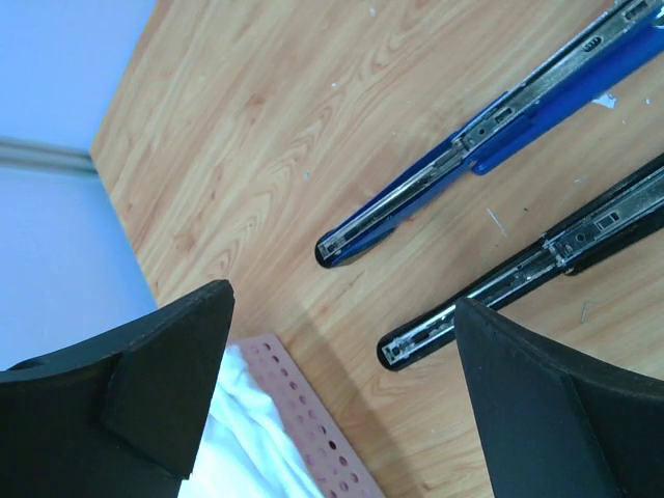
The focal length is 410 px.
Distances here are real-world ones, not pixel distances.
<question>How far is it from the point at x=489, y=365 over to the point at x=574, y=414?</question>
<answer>43mm</answer>
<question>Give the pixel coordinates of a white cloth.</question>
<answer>x=249, y=442</answer>
